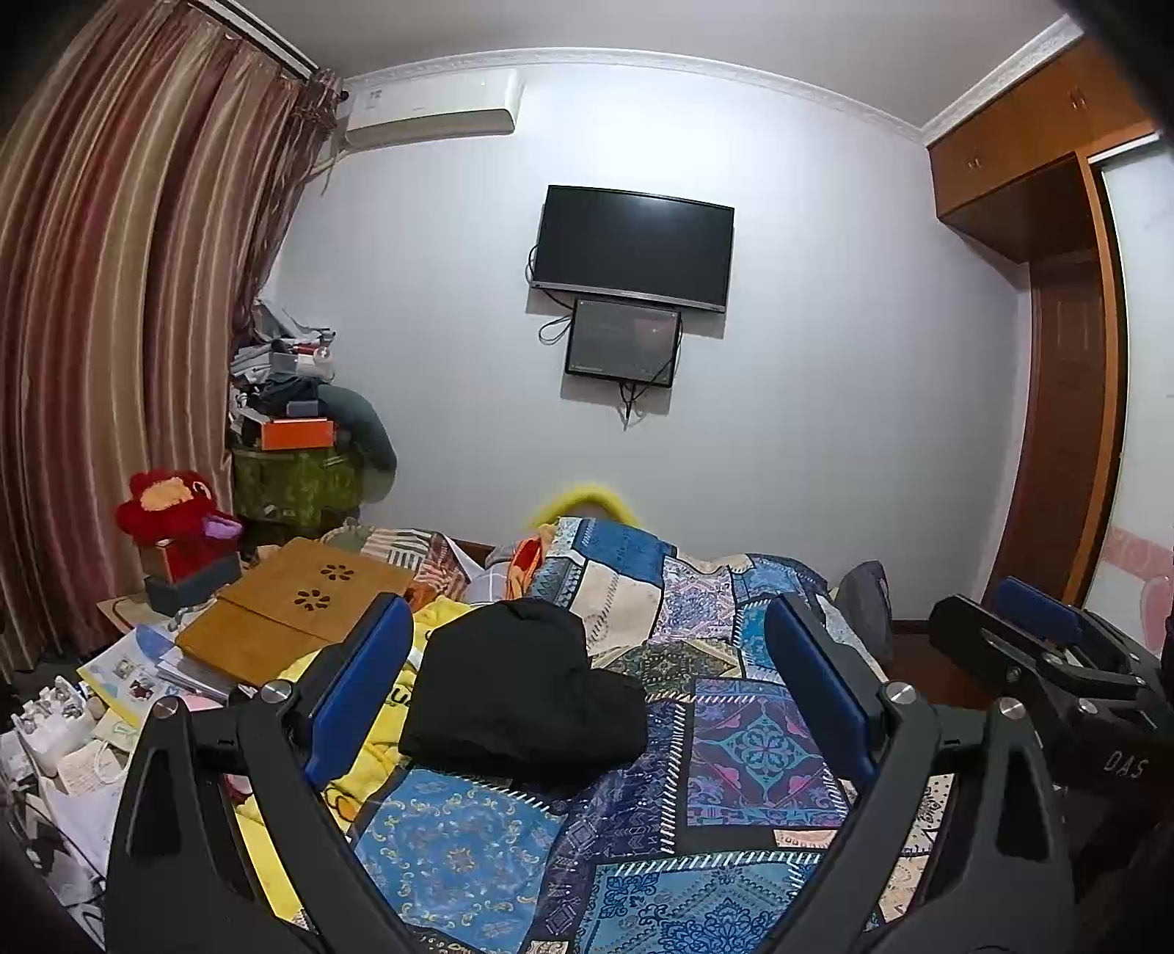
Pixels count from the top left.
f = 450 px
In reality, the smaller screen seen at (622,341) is 40 centimeters wide.
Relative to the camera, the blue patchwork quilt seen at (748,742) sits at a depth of 44 centimeters.
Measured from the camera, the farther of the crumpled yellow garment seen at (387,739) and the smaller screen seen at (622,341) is the smaller screen.
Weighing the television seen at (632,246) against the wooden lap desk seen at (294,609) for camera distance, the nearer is the wooden lap desk.
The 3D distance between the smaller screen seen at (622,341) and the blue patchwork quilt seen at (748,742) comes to 138 centimeters.
